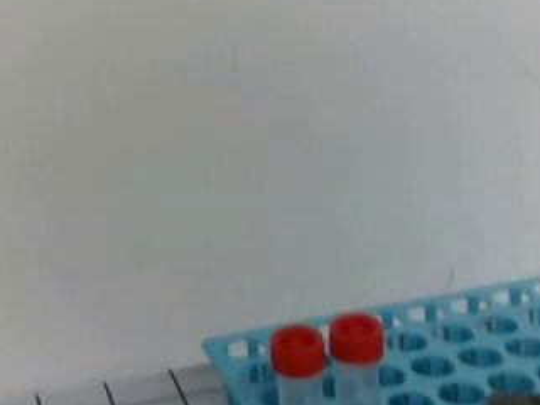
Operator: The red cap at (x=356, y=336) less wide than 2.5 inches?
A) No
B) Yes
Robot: B
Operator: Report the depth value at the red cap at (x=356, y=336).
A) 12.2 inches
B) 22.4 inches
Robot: B
